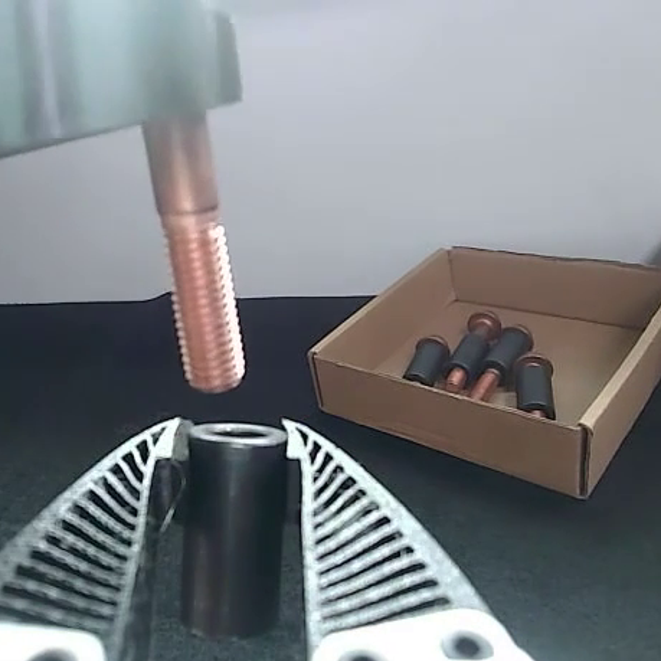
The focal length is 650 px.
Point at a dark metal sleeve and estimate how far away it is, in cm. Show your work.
Pixel: (238, 461)
Edges: (230, 636), (238, 423)
Size in the image = sqrt((238 - 230)^2 + (636 - 423)^2) = 213 px
Real size: about 4.0 cm
Distance from the camera = focal length * real size / size in the image = 650 * 4.0 / 213 = 12.2 cm
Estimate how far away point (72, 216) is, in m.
0.593
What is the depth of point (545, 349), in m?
0.395
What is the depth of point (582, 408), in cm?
33.8
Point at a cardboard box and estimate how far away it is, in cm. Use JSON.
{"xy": [602, 317], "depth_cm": 40.3}
